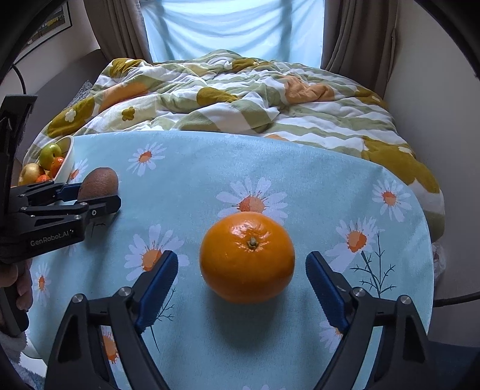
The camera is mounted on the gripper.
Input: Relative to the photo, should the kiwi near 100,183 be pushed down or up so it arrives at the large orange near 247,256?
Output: down
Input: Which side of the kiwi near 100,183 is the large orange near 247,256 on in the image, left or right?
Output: right
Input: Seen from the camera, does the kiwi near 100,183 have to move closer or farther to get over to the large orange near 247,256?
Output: closer
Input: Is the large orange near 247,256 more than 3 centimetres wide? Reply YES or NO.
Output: YES
